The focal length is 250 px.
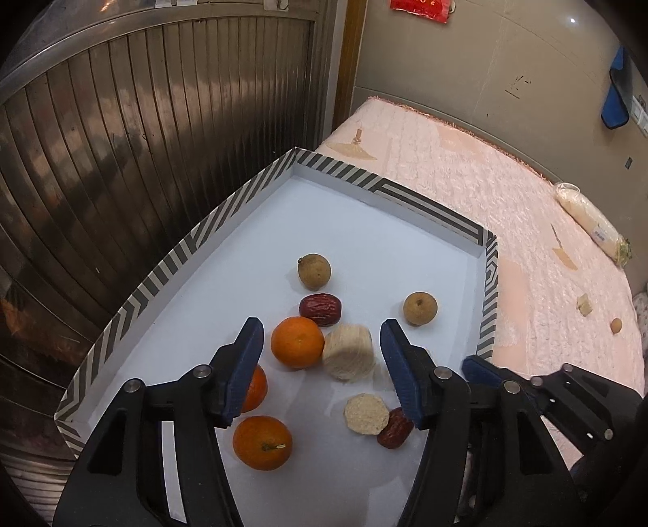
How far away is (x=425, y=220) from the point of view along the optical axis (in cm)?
22.8

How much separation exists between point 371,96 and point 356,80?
0.073 meters

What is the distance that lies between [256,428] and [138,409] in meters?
0.067

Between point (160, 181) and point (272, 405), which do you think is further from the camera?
point (160, 181)

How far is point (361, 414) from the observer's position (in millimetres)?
123

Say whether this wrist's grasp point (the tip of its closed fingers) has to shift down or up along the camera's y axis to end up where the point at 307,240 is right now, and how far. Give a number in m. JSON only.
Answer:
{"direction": "up", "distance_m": 0.056}

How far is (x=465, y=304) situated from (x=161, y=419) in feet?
0.732

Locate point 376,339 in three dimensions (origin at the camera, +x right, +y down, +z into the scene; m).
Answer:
(0.039, 0.052, 0.167)

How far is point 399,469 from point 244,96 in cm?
47.2

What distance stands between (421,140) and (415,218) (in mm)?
249

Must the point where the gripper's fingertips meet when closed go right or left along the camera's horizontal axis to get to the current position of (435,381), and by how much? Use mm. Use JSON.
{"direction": "right", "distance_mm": 39}

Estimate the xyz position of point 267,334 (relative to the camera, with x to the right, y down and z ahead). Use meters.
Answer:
(-0.036, 0.047, 0.162)

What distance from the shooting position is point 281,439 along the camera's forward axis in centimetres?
10.1

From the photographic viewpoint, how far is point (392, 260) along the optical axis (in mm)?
210

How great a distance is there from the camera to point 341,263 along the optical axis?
0.202m

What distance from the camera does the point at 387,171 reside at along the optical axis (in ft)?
0.982

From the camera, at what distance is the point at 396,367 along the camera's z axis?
9.2 centimetres

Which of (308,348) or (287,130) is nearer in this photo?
(308,348)

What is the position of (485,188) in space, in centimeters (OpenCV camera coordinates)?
(26.0, -12.2, 31.9)

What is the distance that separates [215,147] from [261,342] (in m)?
0.315

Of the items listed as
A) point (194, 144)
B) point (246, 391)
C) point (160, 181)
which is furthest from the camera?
point (194, 144)

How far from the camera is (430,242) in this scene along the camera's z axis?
0.228 meters

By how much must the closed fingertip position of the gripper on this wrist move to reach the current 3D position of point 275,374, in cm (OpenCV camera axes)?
(-2.9, 3.5, 1.6)

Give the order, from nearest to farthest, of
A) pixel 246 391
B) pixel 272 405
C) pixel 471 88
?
1. pixel 246 391
2. pixel 272 405
3. pixel 471 88

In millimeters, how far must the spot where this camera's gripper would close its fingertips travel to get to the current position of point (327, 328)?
38

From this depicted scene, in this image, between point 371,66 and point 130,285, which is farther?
point 371,66

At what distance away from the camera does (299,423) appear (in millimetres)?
130
